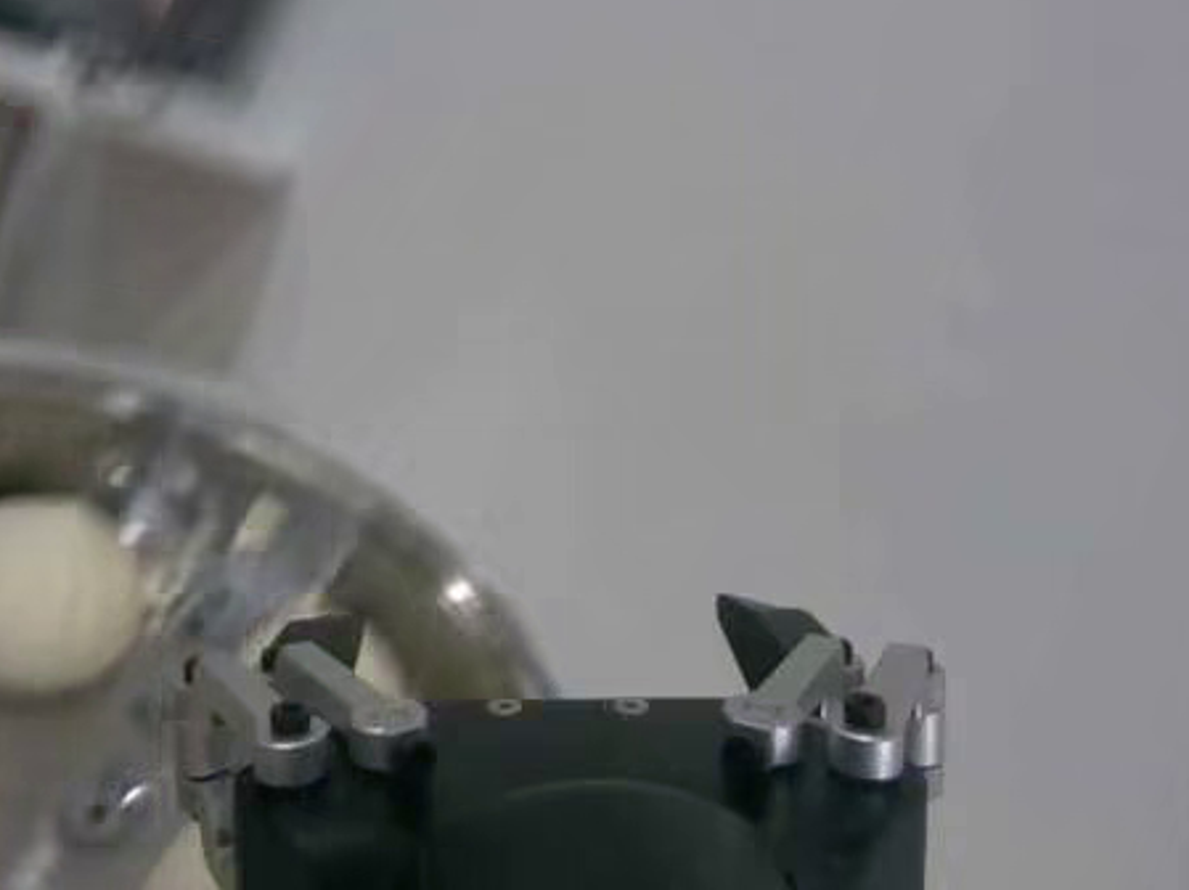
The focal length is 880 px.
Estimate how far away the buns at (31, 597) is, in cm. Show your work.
True size ≈ 7.4 cm
Edges: (31, 496), (31, 695)
Apparent size = 695 - 496 = 199 px
Depth = focal length * true size / apparent size = 880 * 7.4 / 199 = 32.7 cm
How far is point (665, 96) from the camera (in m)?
0.60
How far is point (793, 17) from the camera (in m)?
0.54
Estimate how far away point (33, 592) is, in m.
0.30
